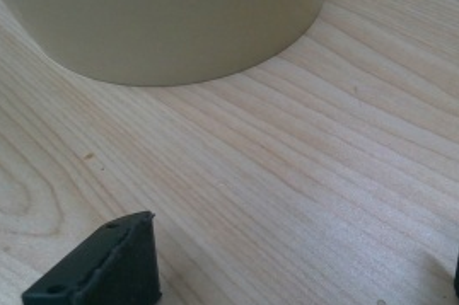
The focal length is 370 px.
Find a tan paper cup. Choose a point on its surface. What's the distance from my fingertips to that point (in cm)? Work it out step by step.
Where the fingertips would meet: at (303, 224), depth ≈ 11.2 cm
Tan paper cup: at (130, 41), depth ≈ 12.0 cm
Forward = object depth - fingertip depth = 12.0 - 11.2 = 0.8 cm
Right of the fingertips ≈ -5.5 cm
Down from the fingertips ≈ -5.9 cm
Total distance = sqrt(forward^2 + right^2 + down^2) = sqrt(0.8^2 + (-5.5)^2 + (-5.9)^2) = 8.1 cm
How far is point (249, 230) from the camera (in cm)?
10.9
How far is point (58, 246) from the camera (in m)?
0.107
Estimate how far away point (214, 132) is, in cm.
12.7
